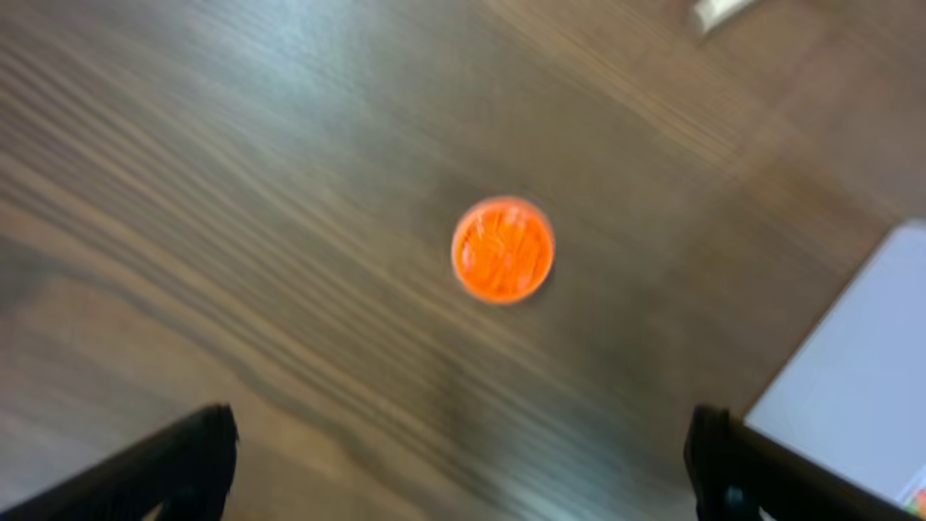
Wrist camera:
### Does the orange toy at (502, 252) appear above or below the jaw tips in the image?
Above

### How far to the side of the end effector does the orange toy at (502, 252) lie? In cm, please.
Right by 2.0 centimeters

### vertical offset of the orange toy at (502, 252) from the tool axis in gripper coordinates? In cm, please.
Down by 2.7 centimeters

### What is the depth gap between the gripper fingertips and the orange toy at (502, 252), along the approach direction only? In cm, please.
14.3 centimeters

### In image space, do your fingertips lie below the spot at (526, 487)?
No

